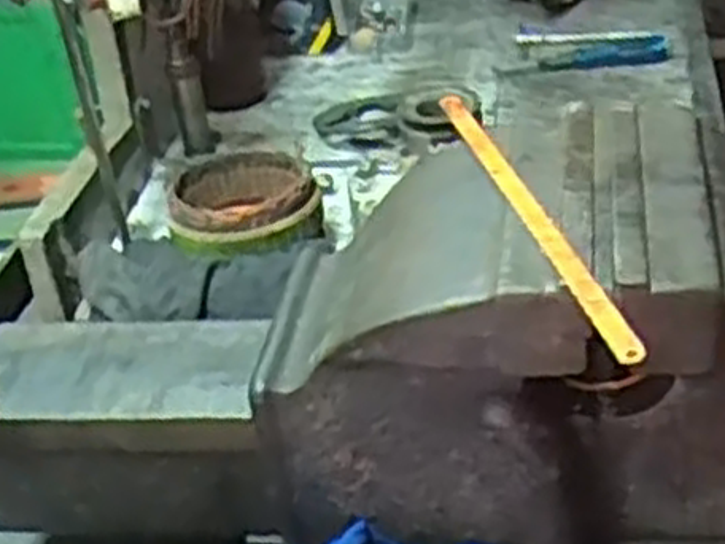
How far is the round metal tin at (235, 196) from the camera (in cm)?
103.3
